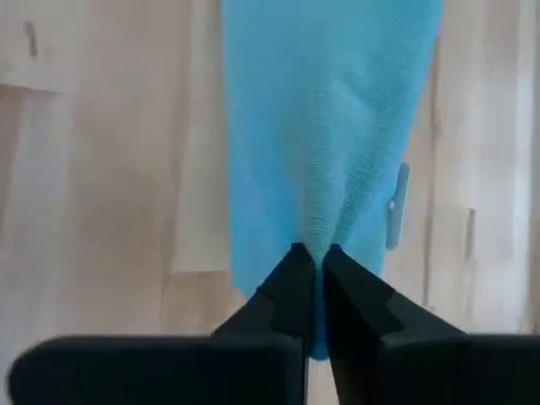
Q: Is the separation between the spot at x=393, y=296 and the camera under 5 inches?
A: Yes.
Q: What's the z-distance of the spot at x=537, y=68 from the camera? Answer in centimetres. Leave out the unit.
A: 28.9
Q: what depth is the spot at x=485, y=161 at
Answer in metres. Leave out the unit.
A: 0.266
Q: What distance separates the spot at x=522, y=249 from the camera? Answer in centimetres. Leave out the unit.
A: 28.3
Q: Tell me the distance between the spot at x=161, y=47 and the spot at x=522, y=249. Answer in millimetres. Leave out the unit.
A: 298
